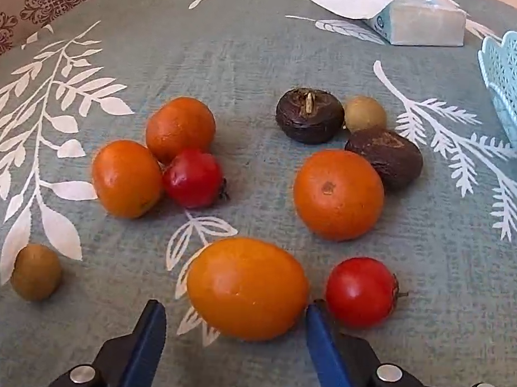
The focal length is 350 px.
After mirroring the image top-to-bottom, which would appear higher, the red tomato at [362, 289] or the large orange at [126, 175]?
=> The red tomato
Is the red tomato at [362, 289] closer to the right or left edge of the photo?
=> Right
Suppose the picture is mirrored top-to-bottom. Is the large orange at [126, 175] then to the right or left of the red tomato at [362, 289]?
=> Left
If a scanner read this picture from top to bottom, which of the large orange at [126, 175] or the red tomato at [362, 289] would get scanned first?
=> The large orange
